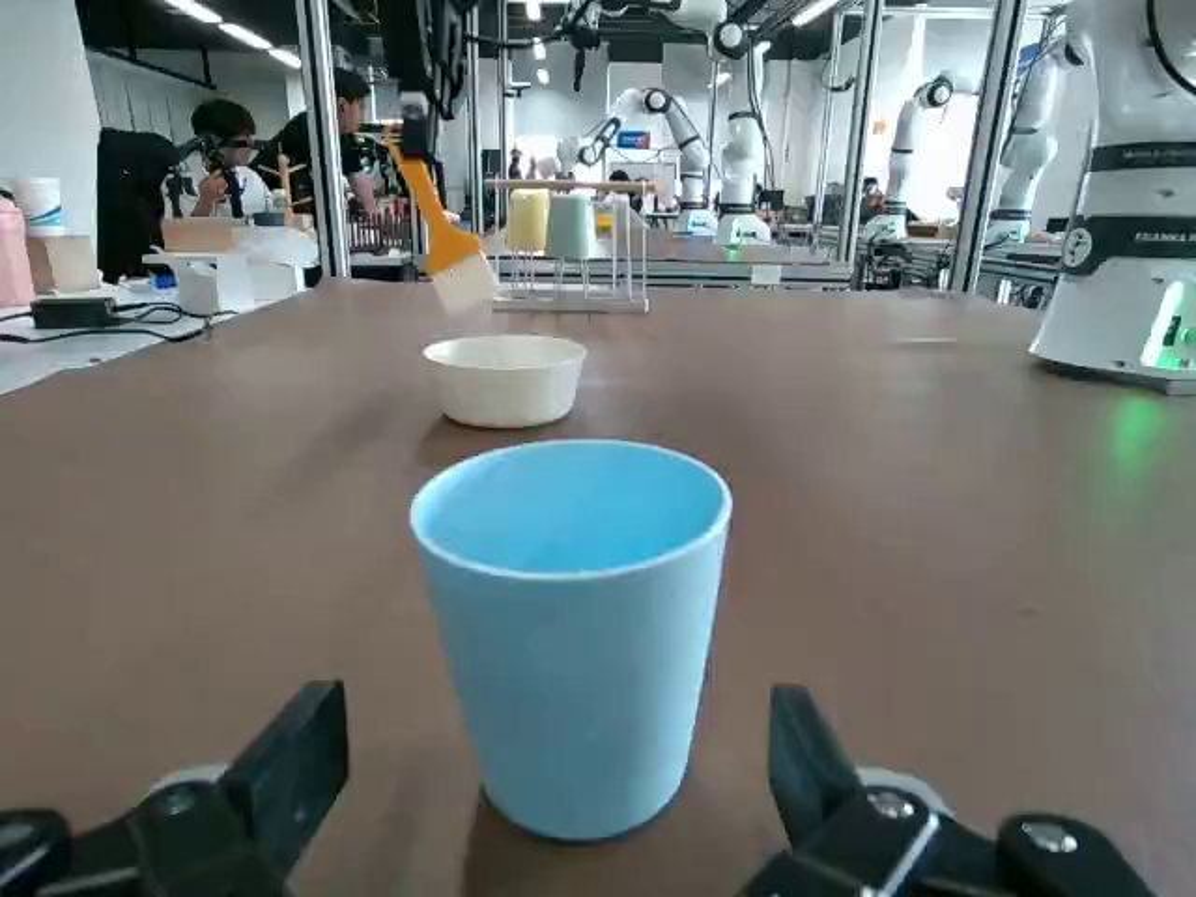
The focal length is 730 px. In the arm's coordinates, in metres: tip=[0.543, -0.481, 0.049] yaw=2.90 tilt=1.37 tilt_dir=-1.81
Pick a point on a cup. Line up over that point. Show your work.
Cup: at (570, 626)
Going straight down, the gripper lands at: (562, 693)
Error right in the image: about 0.001 m
Error up in the image: about 0.004 m
Image right, in the arm's axes = (cos(yaw), sin(yaw)) = (cos(2.90), sin(2.90)) = (-0.971, 0.239)
Image up, in the arm's axes = (-sin(yaw), cos(yaw)) = (-0.239, -0.971)
Move = error right * image right + error up * image up = 0.001 * (-0.971, 0.239) + 0.004 * (-0.239, -0.971) = (-0.002, -0.004) m
New position = tip + move = (0.543, -0.481) + (-0.002, -0.004) = (0.541, -0.485) m
Length of the move = sqrt((-0.002)^2 + (-0.004)^2) = 0.004 m
Already lined up (within 0.02 m)? 0.004 < 0.02, so yes
